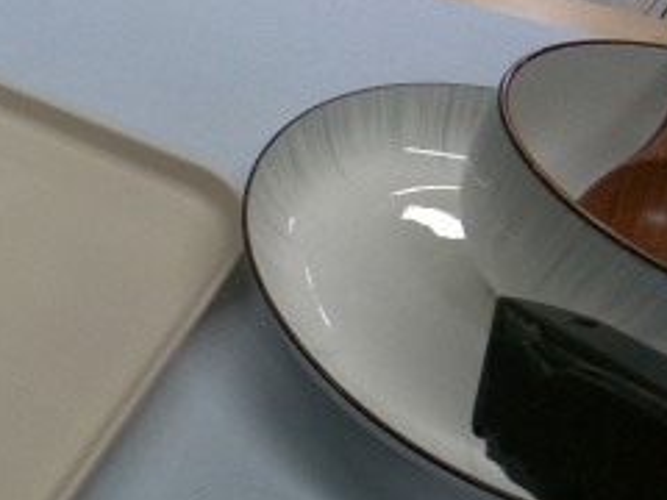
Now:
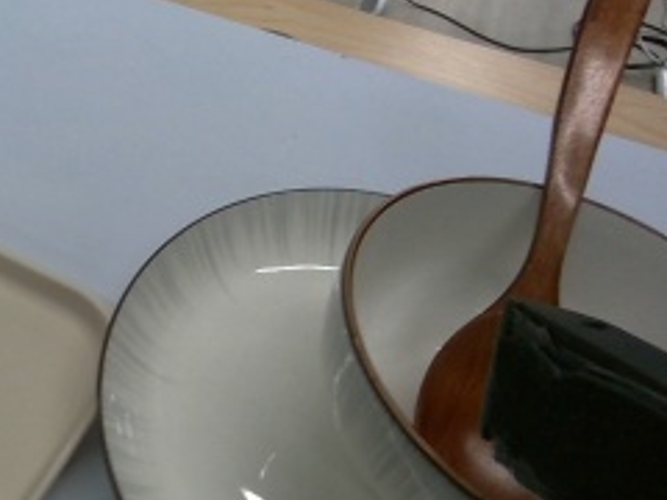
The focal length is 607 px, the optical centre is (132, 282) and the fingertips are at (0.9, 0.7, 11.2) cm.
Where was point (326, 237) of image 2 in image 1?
[439, 128]
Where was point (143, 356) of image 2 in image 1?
[274, 219]
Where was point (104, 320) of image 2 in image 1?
[233, 189]
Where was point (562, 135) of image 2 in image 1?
out of view
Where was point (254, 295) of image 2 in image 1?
[370, 182]
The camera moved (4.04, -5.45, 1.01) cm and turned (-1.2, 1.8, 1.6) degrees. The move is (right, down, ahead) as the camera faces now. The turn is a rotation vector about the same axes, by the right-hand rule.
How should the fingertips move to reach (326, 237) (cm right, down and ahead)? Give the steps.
In image 1: (439, 128)
Lens distortion: small
Without the rotation = (439, 128) rotated by (1.2, -1.8, -1.6) degrees = (413, 109)
Disparity in y = 109 - 237 = -128 px
Pixels from centre = 109 - 282 = -173 px
Depth = (focal length * move down - pixels from centre * move ahead) / disparity = (607 * (-5.45) - (-173) * 1.01) / (-128) = (-3308.15 - (-174.73)) / (-128) = -3133.42 / (-128) = 24.5 cm
Right of the camera = (x - centre x) * depth / focal length = (326 - 132) * 24.5 / 607 = 7.8 cm
Down from the camera = (y - centre y) * depth / focal length = (237 - 282) * 24.5 / 607 = -1.8 cm
From the fingertips = (right, down, depth) - fingertips = (7.8, -1.8, 24.5) - (0.9, 0.7, 11.2) = (6.9, -2.5, 13.3) cm
Would the fingertips close on that exact spot? no
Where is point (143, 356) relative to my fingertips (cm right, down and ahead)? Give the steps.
In image 1: (274, 219)
Lens distortion: small
Without the rotation = (274, 219) rotated by (1.2, -1.8, -1.6) degrees = (252, 203)
Disparity in y = 203 - 356 = -153 px
Pixels from centre = 203 - 282 = -79 px
Depth = (focal length * move down - pixels from centre * move ahead) / disparity = (607 * (-5.45) - (-79) * 1.01) / (-153) = (-3308.15 - (-79.79)) / (-153) = -3228.36 / (-153) = 21.1 cm
Right of the camera = (x - centre x) * depth / focal length = (143 - 132) * 21.1 / 607 = 0.4 cm
Down from the camera = (y - centre y) * depth / focal length = (356 - 282) * 21.1 / 607 = 2.6 cm
From the fingertips = (right, down, depth) - fingertips = (0.4, 2.6, 21.1) - (0.9, 0.7, 11.2) = (-0.5, 1.9, 9.9) cm
Would the fingertips close on that exact spot? no
